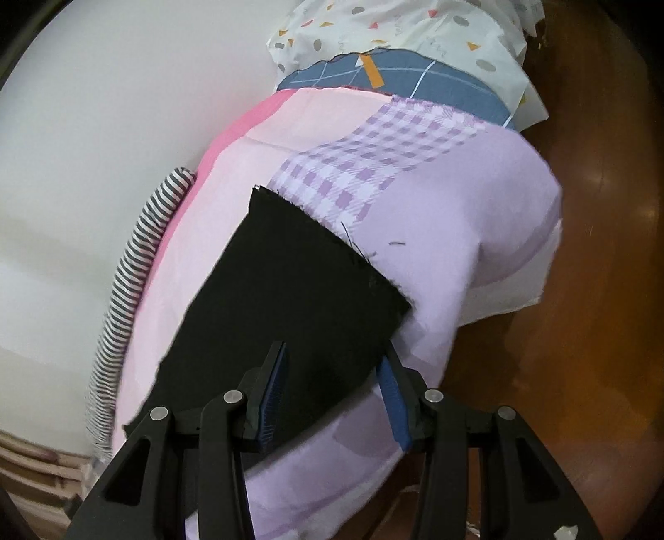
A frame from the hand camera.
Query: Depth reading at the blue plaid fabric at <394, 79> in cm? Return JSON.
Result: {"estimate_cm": 26.2}
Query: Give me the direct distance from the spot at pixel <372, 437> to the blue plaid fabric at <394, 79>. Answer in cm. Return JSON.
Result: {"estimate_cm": 39.8}
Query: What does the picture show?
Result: A black two-fingered gripper reaches toward a piece of black fabric lying on pink and purple cloths, with more patterned fabrics nearby and a shiny brown floor to the right.
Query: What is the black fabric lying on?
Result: The black fabric is on top of pink and purple cloths.
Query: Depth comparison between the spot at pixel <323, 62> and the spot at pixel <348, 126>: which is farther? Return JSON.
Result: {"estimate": "spot at pixel <323, 62>"}
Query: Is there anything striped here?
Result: Yes, a black-and-white striped fabric.
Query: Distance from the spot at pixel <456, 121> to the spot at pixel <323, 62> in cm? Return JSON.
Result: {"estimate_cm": 35.6}
